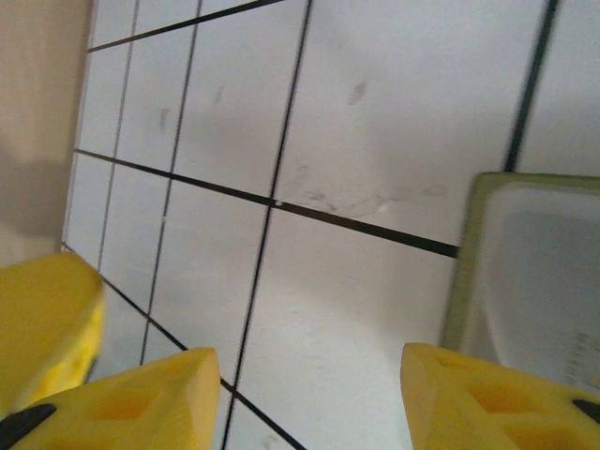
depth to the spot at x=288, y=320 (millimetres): 168
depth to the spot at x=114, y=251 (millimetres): 299
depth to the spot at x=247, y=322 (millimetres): 186
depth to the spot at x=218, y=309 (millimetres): 202
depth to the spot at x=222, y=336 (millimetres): 199
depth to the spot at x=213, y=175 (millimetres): 212
